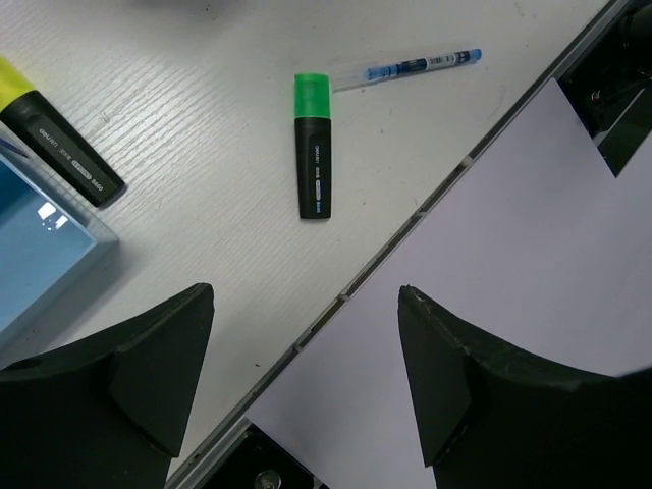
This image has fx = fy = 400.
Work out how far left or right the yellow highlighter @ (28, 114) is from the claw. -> left: 16.6 cm
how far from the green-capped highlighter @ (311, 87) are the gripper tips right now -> ~19.0 cm
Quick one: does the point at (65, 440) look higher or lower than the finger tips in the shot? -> lower
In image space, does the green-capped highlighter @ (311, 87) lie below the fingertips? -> no
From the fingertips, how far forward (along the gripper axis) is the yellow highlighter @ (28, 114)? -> ~12.5 cm
